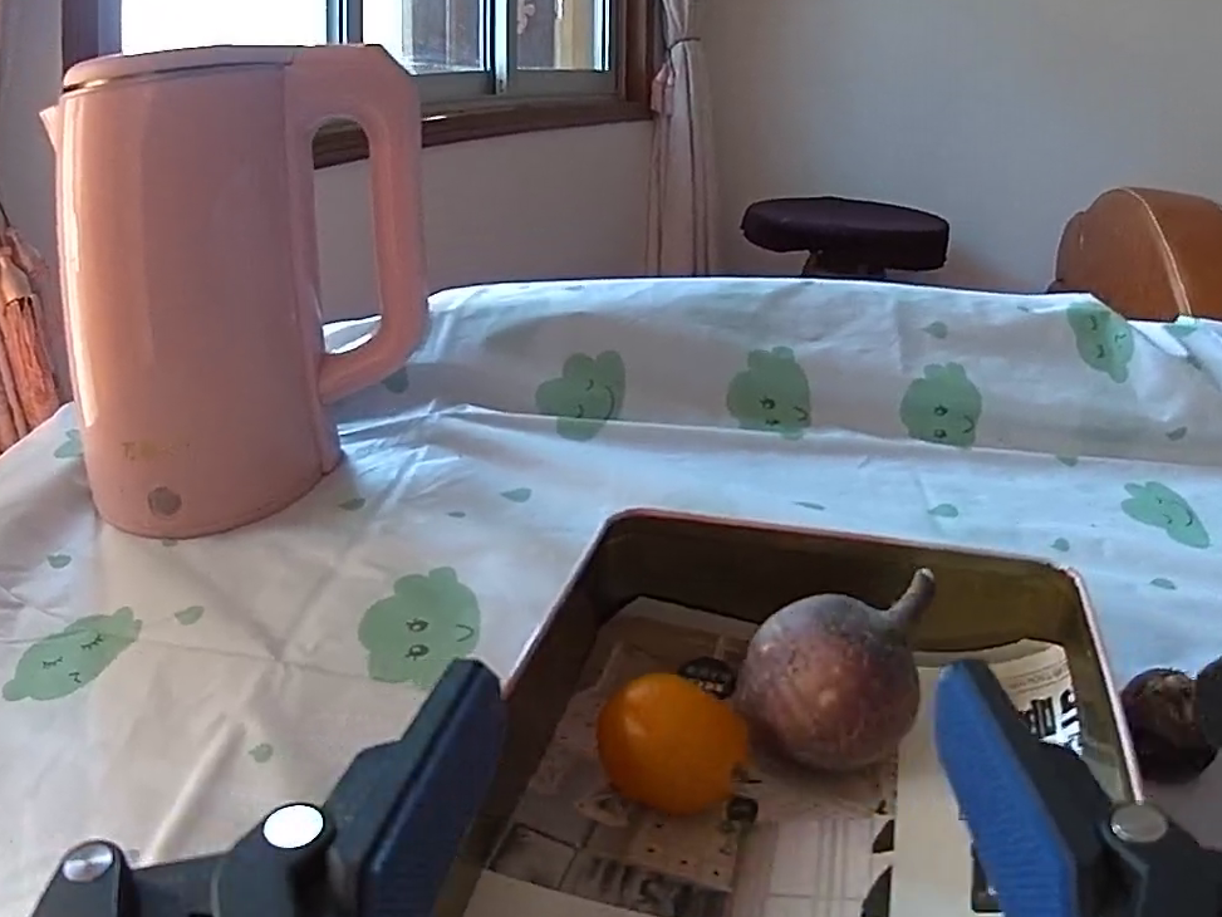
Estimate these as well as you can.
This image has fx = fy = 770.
If the smaller orange fruit at pixel [671, 745] were turned to face away from the pink kettle, which way would it face in the image, left or right? Return JSON. -> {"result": "right"}
If image x increased to the left instead, would the x of the brown pear-shaped fruit at pixel [832, 677] minus the x of the pink kettle be negative or positive? Return JSON. -> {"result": "negative"}
Turning the photo upside down by flipping it top to bottom, on which side would the brown pear-shaped fruit at pixel [832, 677] appear, left or right? Return JSON. -> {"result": "right"}
If the only one of the smaller orange fruit at pixel [671, 745] and the pink kettle left unmoved is the one nearest the lens, is the smaller orange fruit at pixel [671, 745] left unmoved? Return JSON. -> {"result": "yes"}
Suppose someone stood far beyond both objects, looking straight back toward the camera. Which would be farther from them, the pink kettle or the smaller orange fruit at pixel [671, 745]? Return JSON. -> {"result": "the smaller orange fruit"}
If the photo is cropped starting at the lower edge, would the pink kettle be removed before the smaller orange fruit at pixel [671, 745]? Return JSON. -> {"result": "no"}
